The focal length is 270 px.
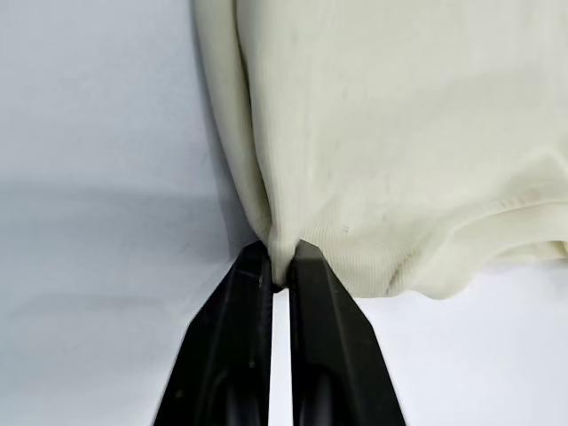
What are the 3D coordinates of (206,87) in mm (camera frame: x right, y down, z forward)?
(-22, -39, 76)

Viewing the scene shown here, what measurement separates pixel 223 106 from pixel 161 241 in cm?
4.4

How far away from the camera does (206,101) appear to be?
0.251 ft

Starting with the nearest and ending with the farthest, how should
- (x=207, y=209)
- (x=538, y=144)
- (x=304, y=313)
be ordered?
(x=304, y=313) → (x=207, y=209) → (x=538, y=144)

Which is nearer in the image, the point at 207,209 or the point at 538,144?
the point at 207,209

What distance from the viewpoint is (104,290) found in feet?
0.264

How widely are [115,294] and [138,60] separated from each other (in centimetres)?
6.6

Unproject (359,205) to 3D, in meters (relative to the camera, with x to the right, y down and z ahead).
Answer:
(0.028, -0.008, 0.098)

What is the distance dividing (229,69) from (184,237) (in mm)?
49

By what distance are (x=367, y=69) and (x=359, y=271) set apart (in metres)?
0.069

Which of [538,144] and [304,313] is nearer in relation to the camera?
[304,313]

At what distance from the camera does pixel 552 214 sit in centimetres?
13.0

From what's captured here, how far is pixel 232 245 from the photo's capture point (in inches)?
3.57

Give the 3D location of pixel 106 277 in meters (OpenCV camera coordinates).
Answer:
(-0.052, 0.015, 0.080)

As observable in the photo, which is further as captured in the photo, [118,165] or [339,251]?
[339,251]

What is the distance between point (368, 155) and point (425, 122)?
0.088 ft

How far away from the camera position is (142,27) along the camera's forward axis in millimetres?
68

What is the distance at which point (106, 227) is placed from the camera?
0.077 metres

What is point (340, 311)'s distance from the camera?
6.4 cm

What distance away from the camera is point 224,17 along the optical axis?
64 mm

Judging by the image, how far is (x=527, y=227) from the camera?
5.01 inches

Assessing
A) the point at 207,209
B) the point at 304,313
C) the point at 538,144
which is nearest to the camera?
the point at 304,313

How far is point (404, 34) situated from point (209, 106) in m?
0.065
